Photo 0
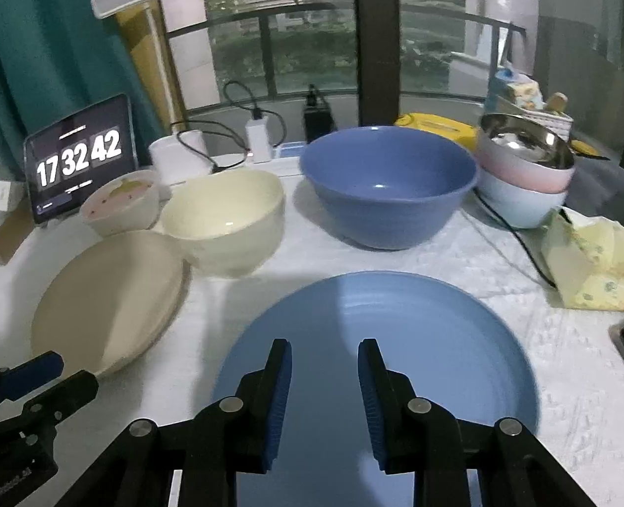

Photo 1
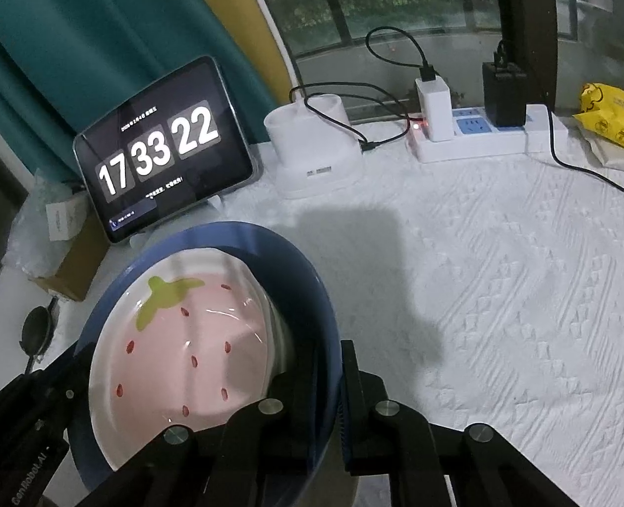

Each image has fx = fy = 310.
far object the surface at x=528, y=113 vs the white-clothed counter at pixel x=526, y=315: the surface at x=528, y=113
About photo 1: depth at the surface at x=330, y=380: 9.4 cm
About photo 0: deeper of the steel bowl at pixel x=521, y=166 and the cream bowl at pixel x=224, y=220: the cream bowl
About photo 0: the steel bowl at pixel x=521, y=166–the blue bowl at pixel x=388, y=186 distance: 15.4 cm
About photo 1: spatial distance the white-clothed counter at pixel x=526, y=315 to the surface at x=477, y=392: 6.6 cm
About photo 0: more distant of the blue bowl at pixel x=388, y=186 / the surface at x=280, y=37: the surface at x=280, y=37
